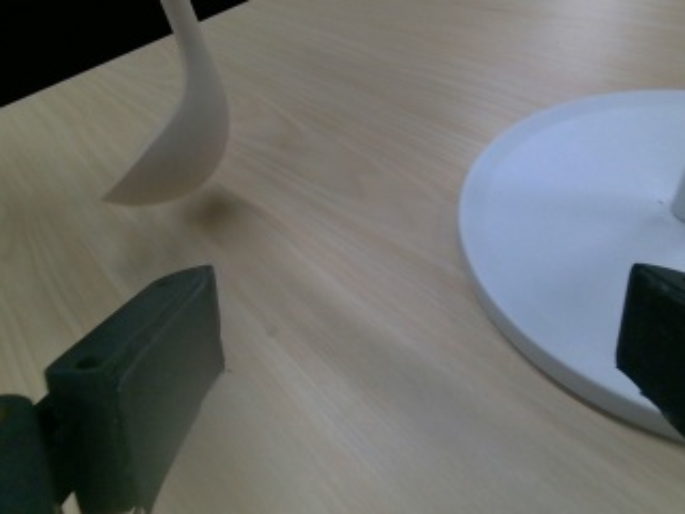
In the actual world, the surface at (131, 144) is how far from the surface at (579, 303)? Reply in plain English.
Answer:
Taking depth into account, the surface at (131, 144) and the surface at (579, 303) are 32.4 centimeters apart.
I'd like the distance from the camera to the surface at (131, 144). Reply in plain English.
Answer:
The surface at (131, 144) appears at a camera distance of 35.7 centimeters.
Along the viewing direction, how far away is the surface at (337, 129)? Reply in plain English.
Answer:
Along the camera's viewing axis, the surface at (337, 129) is 31.3 centimeters out.
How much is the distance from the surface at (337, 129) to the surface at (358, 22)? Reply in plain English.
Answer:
The 3D distance between the surface at (337, 129) and the surface at (358, 22) comes to 18.9 centimeters.
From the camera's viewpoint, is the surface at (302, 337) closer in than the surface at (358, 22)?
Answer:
yes
